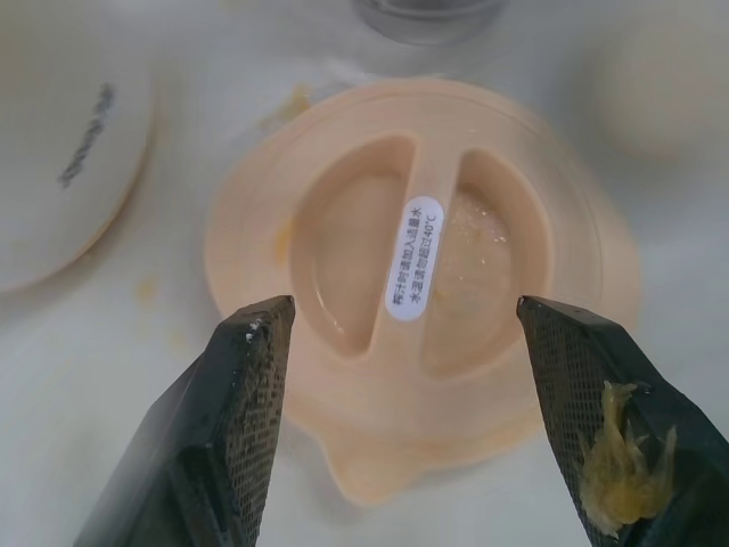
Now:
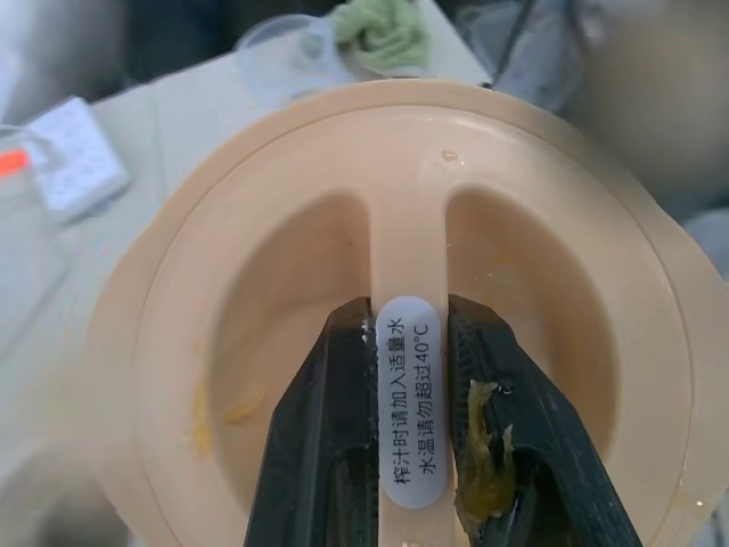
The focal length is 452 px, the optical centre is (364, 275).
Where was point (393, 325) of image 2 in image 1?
moved
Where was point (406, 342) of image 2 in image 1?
moved
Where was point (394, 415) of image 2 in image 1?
moved
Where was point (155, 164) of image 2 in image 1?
out of view
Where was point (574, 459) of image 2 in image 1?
on the gripper
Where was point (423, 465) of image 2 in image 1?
moved
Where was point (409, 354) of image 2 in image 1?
moved
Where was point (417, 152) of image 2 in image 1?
moved
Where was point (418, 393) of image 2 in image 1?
moved
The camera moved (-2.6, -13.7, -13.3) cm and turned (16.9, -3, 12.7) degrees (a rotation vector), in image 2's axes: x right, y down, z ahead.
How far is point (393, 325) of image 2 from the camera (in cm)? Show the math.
Match in image 1: it moved, so can't triangulate
Depth by eye ≈ 8.4 cm
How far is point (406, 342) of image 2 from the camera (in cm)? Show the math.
Match in image 1: it moved, so can't triangulate
Depth by eye ≈ 8.3 cm
